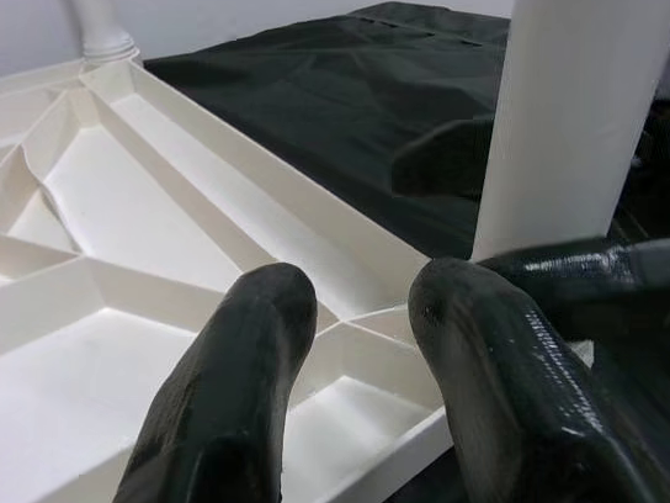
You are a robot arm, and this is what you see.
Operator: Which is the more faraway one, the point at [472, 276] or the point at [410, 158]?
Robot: the point at [410, 158]
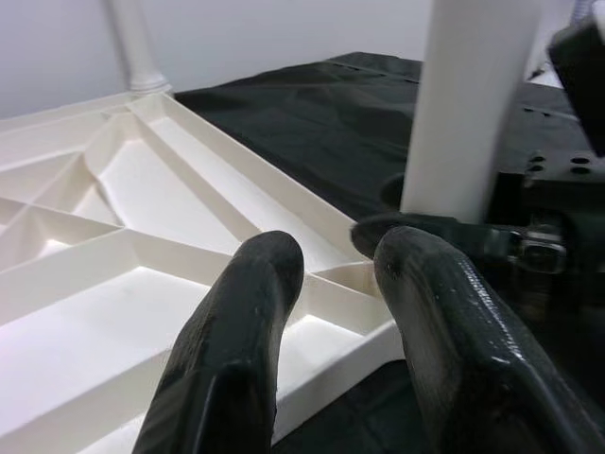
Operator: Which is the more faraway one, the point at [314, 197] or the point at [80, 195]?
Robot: the point at [80, 195]
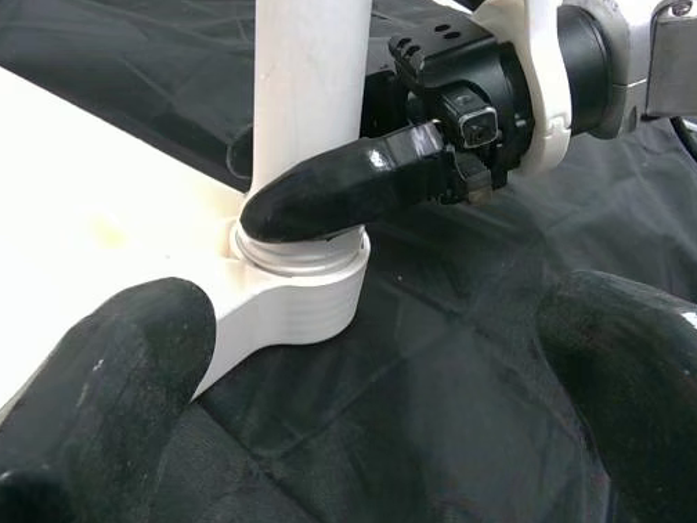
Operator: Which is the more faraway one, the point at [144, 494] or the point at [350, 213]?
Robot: the point at [350, 213]
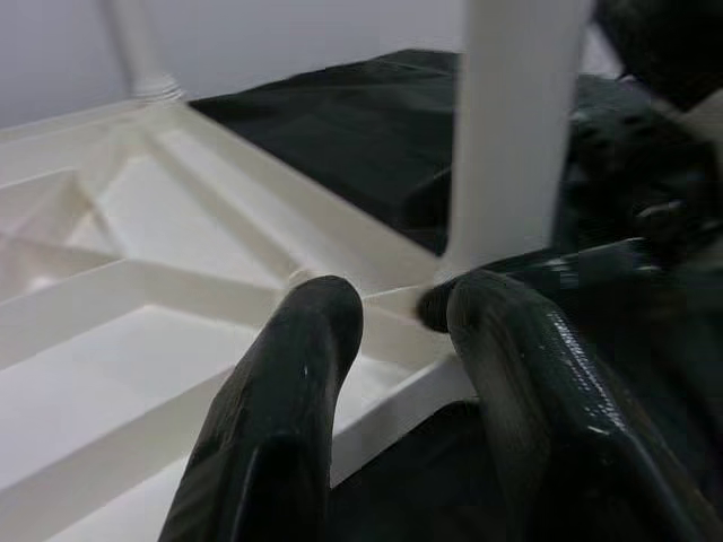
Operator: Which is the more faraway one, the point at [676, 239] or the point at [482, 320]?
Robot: the point at [676, 239]
